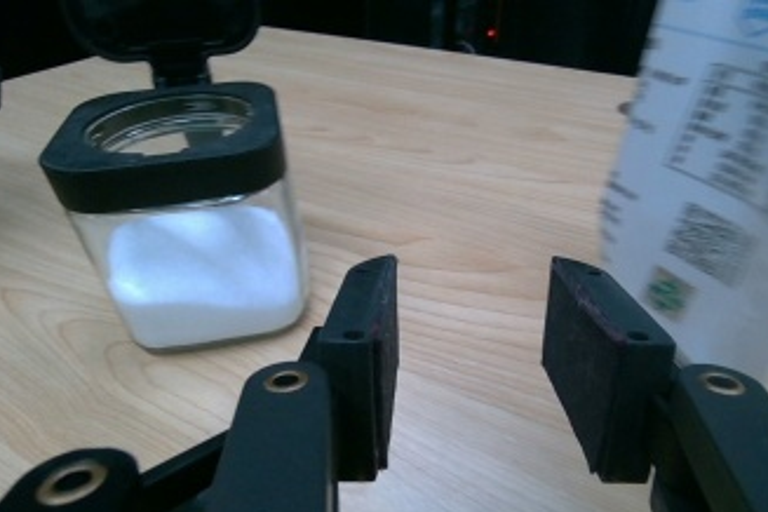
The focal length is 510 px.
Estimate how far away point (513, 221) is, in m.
0.278
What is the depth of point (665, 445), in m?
0.072
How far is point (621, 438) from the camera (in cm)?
7.7
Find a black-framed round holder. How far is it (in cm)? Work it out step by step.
Position in the image: (163, 165)
Endpoints: (55, 188), (283, 144)
Size in pixels = sqrt((283 - 55)^2 + (188 - 144)^2) = 232 px
Physical size ≈ 6.8 cm
Distance from the camera = focal length * physical size / size in pixels = 510 * 6.8 / 232 = 14.9 cm
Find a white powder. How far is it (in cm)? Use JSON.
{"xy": [203, 264], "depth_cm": 18.7}
